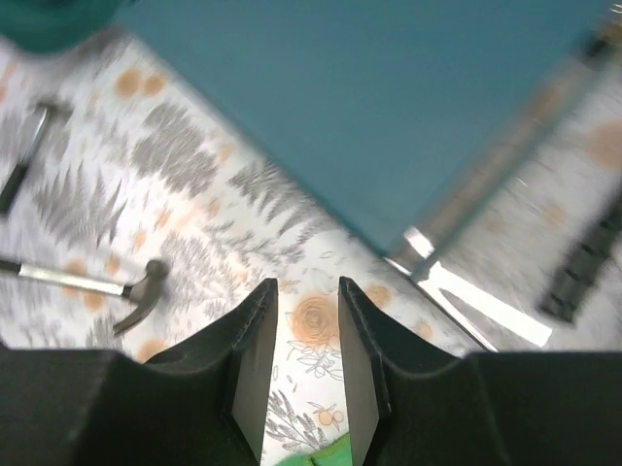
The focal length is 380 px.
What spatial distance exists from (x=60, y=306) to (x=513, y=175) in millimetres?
473

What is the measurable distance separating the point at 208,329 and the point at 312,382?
24.5 centimetres

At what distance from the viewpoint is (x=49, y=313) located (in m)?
0.43

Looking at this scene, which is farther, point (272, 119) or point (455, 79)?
point (272, 119)

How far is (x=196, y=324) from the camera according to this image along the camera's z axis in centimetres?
36.2

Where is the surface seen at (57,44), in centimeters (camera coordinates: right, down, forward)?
(-28.7, -21.9, 42.8)

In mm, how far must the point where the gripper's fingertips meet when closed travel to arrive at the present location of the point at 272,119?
86

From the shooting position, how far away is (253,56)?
0.651ft

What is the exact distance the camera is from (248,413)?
0.08m

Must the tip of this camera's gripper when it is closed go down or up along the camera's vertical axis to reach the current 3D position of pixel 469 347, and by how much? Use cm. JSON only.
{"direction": "down", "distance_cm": 6.3}

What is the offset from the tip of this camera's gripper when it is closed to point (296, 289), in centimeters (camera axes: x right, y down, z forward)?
(-1.1, 2.7, 18.7)

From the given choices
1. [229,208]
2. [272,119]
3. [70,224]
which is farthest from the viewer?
[70,224]

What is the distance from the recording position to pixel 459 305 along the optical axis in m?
0.29

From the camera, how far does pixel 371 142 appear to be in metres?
0.17

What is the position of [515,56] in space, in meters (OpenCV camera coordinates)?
(0.084, -0.074, 0.156)

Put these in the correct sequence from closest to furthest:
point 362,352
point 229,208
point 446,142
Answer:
point 362,352, point 446,142, point 229,208

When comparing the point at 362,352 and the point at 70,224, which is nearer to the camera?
the point at 362,352

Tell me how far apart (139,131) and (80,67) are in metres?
0.16

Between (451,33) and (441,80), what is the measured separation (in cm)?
2.3

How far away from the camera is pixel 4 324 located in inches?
17.52

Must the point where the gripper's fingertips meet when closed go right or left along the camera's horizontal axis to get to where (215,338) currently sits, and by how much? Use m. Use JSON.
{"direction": "left", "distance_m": 0.020}

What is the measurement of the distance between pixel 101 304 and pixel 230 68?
31.6cm

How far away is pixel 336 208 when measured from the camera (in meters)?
0.17

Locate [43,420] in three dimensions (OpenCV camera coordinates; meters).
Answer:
(-0.022, 0.015, 0.031)

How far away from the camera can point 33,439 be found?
30mm

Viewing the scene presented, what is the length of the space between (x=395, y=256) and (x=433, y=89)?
0.244 ft

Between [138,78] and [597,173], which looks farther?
[138,78]
